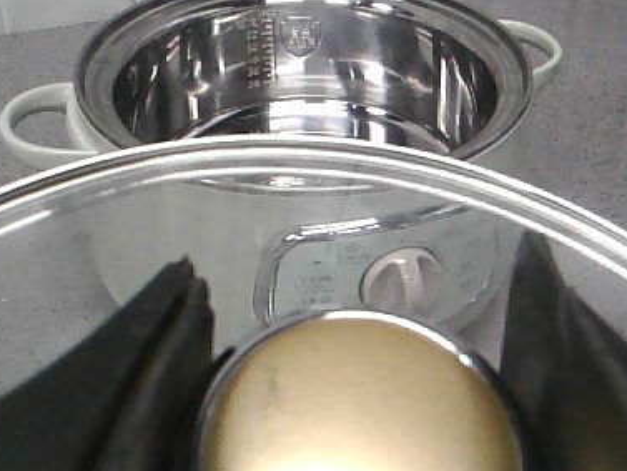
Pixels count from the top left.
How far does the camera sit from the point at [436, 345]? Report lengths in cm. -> 10.3
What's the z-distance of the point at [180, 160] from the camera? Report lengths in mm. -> 195
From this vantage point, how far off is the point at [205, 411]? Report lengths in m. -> 0.097
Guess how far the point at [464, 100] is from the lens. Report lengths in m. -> 0.463
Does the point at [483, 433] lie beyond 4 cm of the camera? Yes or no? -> yes
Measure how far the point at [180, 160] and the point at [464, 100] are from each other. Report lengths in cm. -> 29.9
